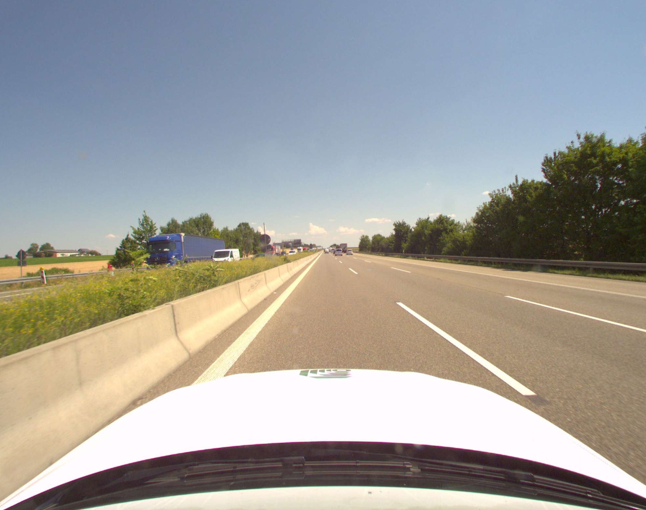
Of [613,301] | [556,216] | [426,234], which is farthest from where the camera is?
[426,234]

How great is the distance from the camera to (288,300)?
971 cm

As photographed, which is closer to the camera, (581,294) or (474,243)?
(581,294)

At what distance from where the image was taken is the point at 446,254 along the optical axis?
42923 millimetres

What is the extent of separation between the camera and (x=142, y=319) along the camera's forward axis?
3.81 m

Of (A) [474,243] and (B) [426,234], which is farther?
(B) [426,234]

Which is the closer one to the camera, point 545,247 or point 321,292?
point 321,292

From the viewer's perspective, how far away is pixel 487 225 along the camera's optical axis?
33008 mm

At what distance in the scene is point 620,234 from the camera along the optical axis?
18.2 meters

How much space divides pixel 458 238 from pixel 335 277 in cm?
2638

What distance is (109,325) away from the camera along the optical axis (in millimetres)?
3282

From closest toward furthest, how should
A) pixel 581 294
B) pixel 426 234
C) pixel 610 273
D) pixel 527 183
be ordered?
pixel 581 294 → pixel 610 273 → pixel 527 183 → pixel 426 234

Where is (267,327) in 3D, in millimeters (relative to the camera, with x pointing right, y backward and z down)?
(-1136, -6392, 1439)

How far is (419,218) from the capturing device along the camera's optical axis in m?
54.1

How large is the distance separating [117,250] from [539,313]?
4601 centimetres

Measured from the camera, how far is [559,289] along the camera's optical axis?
37.6 ft

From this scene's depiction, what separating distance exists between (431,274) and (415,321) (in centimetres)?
1314

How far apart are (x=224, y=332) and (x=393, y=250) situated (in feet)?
230

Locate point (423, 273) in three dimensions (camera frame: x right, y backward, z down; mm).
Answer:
(6288, -19942, 1125)

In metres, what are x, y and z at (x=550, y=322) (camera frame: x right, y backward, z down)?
(4.62, -6.49, 1.35)

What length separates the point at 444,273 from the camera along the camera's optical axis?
19.8 metres

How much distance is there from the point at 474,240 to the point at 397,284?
2606 cm

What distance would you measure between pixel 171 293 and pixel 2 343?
11.3 feet
